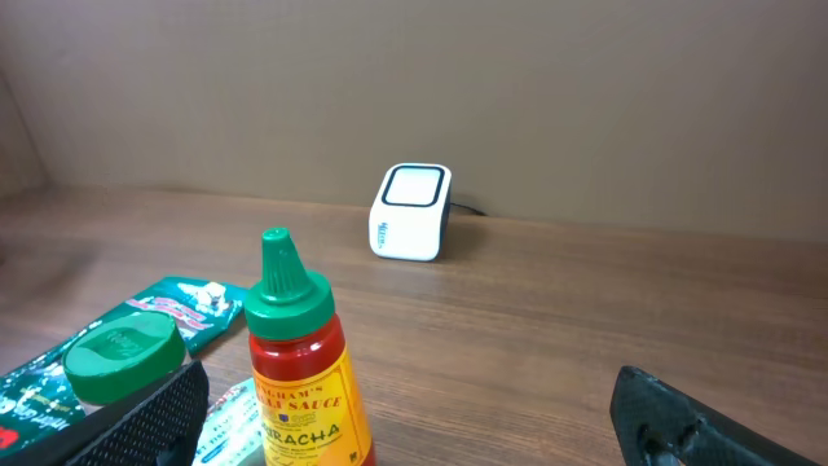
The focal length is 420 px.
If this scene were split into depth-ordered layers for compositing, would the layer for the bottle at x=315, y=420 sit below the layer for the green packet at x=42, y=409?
No.
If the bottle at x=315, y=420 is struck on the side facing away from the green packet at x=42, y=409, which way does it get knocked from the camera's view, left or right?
Left.
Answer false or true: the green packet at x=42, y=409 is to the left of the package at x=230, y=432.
True.
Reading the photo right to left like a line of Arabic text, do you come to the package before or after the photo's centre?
After.
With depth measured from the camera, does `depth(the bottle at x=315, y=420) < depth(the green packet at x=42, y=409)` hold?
Yes.
